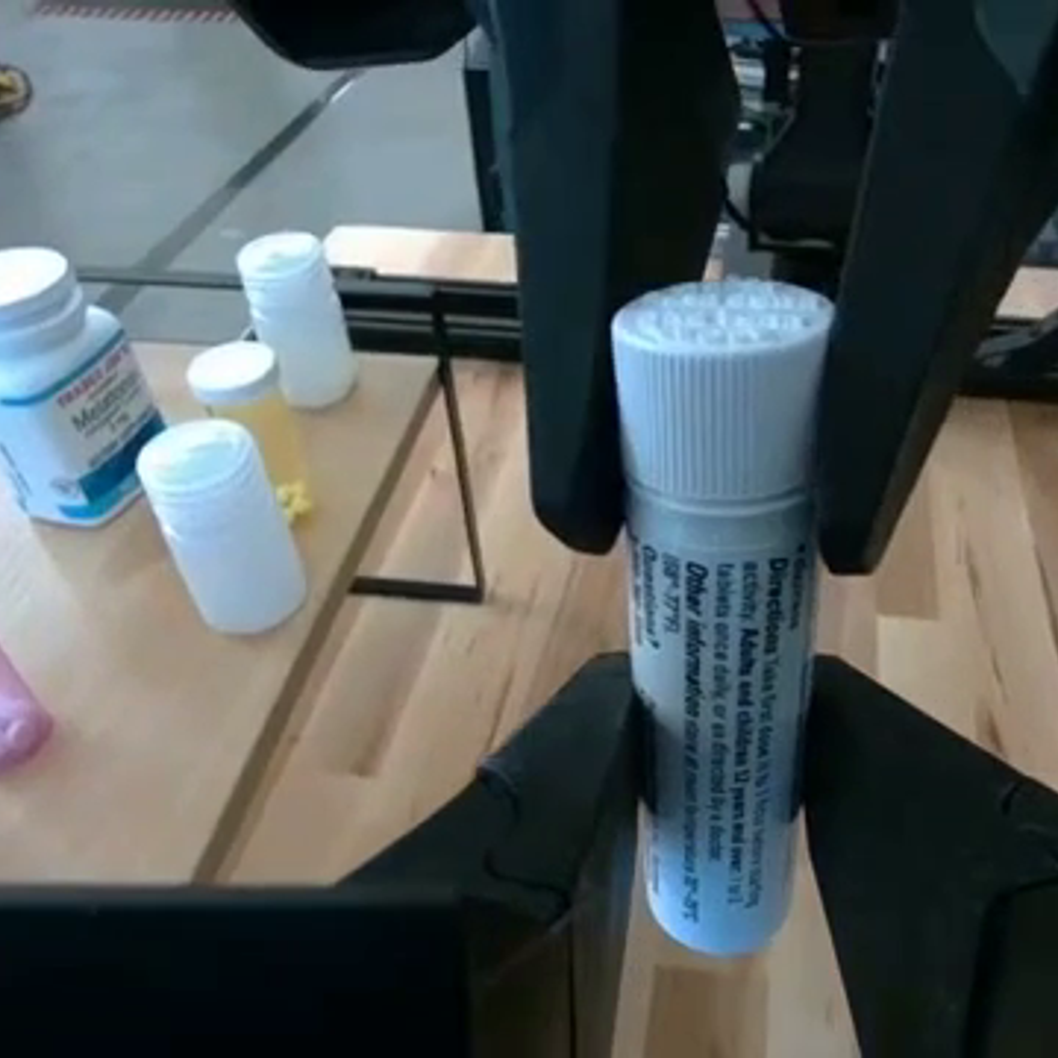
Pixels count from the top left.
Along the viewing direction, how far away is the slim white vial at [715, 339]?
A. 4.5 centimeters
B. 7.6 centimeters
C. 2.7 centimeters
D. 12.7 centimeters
B.
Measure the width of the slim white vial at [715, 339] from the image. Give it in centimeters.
1.7 centimeters.
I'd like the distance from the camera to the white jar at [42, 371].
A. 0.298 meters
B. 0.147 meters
A.
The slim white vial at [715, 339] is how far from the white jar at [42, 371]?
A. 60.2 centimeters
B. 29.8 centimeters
B.
